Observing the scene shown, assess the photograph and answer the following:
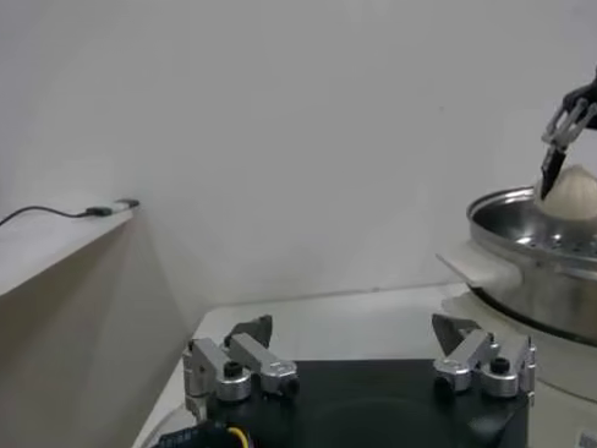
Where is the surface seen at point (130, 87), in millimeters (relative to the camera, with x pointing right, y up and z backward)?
(-279, 228, -699)

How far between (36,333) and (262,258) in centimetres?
48.8

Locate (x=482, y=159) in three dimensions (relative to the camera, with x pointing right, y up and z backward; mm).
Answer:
(329, 115, -697)

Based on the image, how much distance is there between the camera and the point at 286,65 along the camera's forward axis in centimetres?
67.3

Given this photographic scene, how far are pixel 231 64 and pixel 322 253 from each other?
1.196ft

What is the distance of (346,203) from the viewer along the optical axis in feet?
2.40

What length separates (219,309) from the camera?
79.4 centimetres

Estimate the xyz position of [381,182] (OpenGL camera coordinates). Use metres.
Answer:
(0.150, 0.074, -0.719)

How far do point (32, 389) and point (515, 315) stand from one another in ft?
3.13

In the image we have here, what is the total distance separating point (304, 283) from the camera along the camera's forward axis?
0.78 m

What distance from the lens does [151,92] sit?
699 millimetres

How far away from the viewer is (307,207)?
2.424 feet

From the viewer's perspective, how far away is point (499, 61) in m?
0.65

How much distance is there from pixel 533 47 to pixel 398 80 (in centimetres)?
23.2

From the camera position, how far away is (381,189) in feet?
2.37

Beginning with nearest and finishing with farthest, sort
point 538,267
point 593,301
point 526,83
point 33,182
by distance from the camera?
1. point 593,301
2. point 538,267
3. point 526,83
4. point 33,182

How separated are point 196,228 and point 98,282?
0.23 meters

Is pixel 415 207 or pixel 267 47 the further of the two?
pixel 415 207

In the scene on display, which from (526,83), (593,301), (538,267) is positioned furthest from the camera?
(526,83)

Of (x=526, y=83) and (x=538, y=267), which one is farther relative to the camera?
(x=526, y=83)

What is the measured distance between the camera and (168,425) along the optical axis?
49.8cm

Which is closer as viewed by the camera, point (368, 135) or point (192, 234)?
point (368, 135)

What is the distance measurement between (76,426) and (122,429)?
0.321 feet
